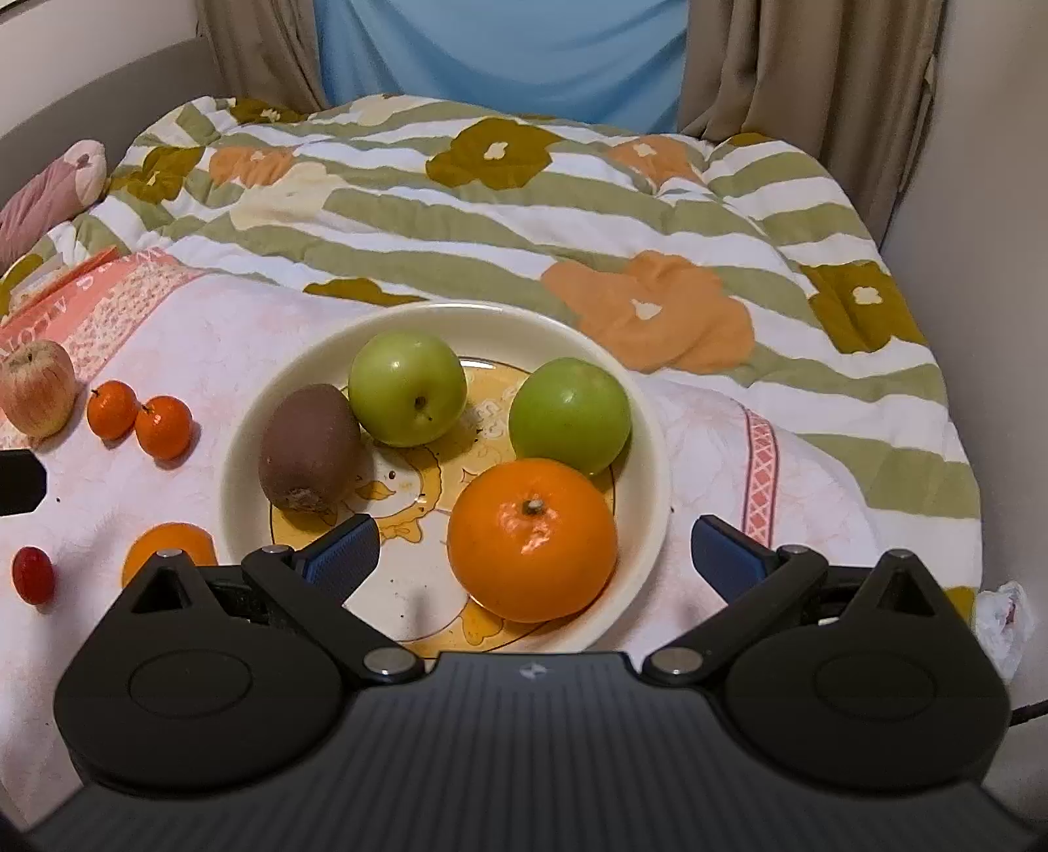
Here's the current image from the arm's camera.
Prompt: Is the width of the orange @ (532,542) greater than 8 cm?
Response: No

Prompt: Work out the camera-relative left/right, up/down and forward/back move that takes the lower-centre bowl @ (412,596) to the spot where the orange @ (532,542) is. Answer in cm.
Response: 4.8 cm right, 3.3 cm up, 3.1 cm back

